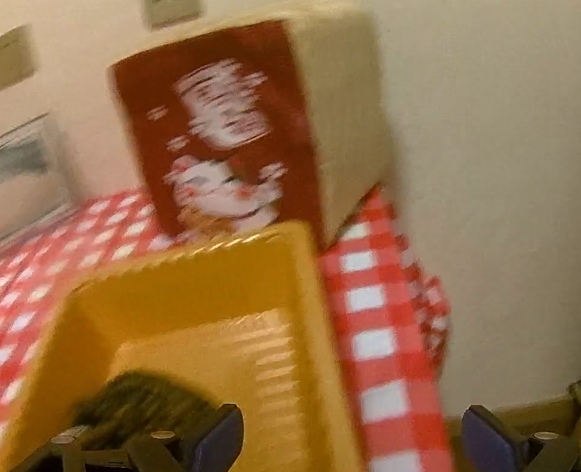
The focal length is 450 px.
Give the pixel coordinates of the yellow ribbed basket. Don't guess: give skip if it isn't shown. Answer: column 306, row 297
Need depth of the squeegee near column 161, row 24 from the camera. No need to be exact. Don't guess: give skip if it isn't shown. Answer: skip
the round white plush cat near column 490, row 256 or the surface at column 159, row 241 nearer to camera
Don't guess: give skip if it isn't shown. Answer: skip
